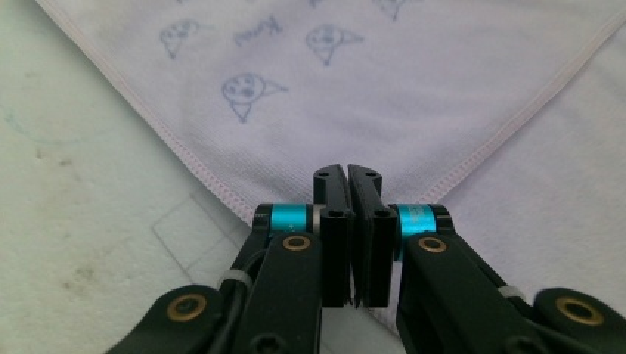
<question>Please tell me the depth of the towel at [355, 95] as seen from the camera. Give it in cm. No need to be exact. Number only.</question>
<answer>15</answer>
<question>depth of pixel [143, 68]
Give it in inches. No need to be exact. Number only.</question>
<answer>6</answer>
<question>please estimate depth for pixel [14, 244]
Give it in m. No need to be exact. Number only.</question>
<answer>0.12</answer>
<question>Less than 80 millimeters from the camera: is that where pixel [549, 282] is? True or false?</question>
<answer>false</answer>
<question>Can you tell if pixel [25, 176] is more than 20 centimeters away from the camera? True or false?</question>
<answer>false</answer>
